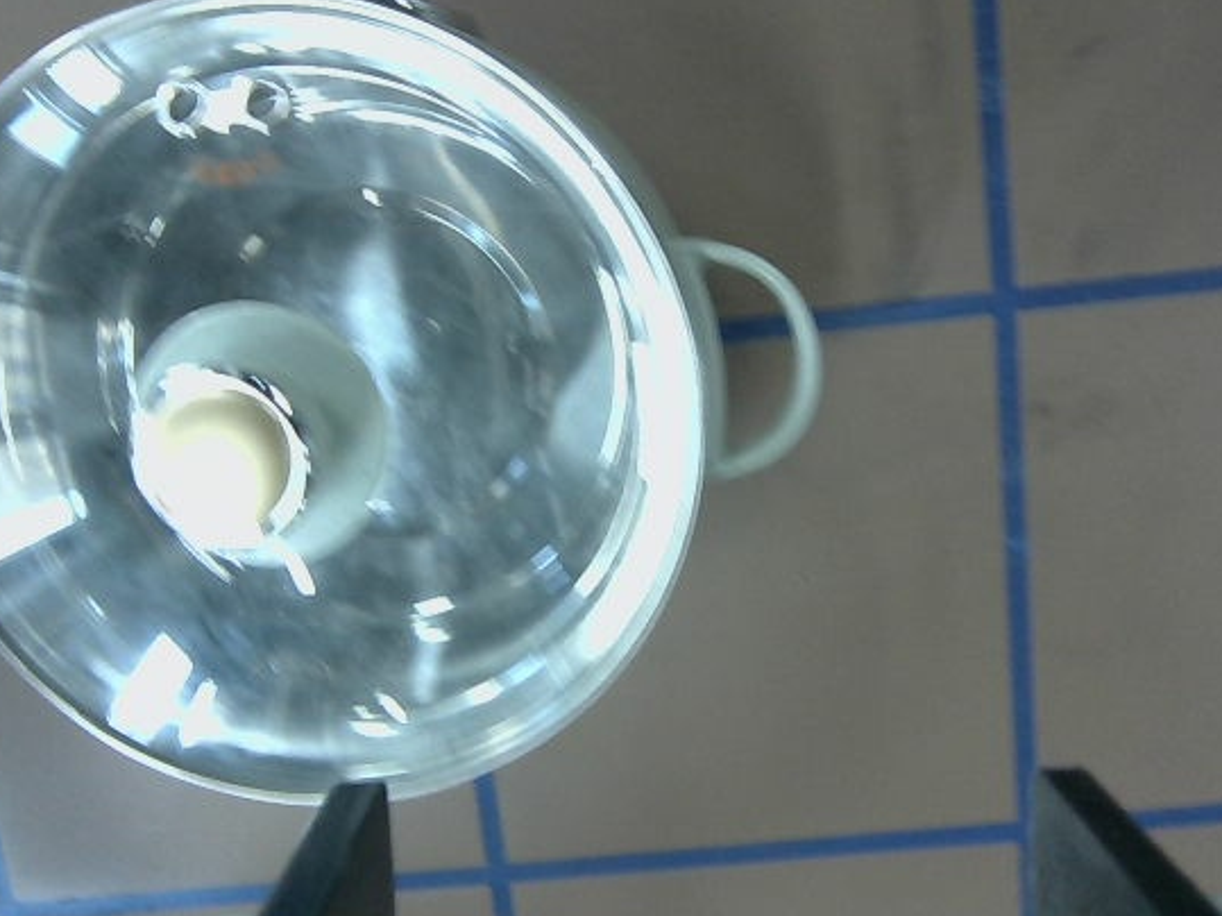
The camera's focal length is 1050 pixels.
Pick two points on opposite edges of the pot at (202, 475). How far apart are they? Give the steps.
True size: about 24.6 cm
Opposite edges: (58, 703), (537, 79)
Size in the image = sqrt((537 - 58)^2 + (703 - 79)^2) = 787 px
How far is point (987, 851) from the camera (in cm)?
49.6
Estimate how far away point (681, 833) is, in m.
0.498
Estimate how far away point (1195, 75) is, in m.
0.424
